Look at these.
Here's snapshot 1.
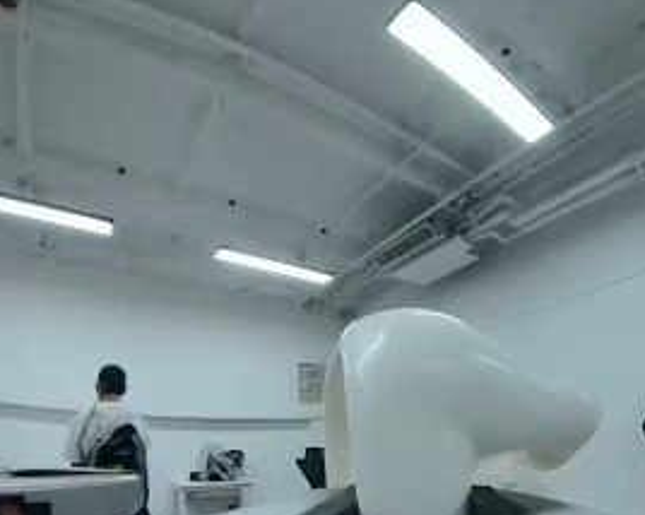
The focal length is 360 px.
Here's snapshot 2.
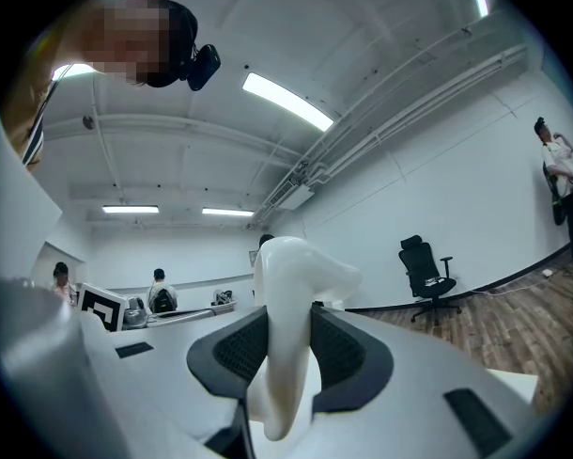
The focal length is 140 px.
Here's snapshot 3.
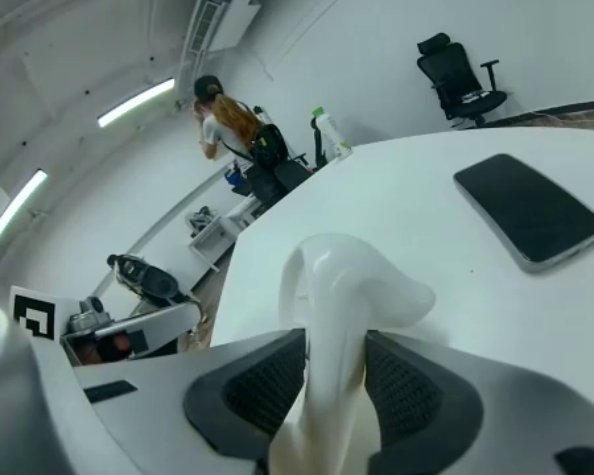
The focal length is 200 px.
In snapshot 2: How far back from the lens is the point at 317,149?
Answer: 9.0 feet.
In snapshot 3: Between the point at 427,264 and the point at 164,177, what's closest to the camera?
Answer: The point at 427,264.
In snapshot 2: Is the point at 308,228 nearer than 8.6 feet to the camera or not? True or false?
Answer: False.
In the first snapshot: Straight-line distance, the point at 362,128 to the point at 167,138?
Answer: 5.3 feet.
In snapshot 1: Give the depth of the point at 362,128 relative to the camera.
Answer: 9.8 feet.
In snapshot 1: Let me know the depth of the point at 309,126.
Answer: 9.0 feet.
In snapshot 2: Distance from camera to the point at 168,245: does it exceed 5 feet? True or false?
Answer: True.
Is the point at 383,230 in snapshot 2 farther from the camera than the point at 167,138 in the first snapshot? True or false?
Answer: False.
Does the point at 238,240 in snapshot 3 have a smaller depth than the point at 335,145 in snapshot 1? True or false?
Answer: True.
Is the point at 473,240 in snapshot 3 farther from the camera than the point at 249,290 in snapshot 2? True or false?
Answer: False.
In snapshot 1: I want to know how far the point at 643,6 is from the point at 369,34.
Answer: 6.8 feet.
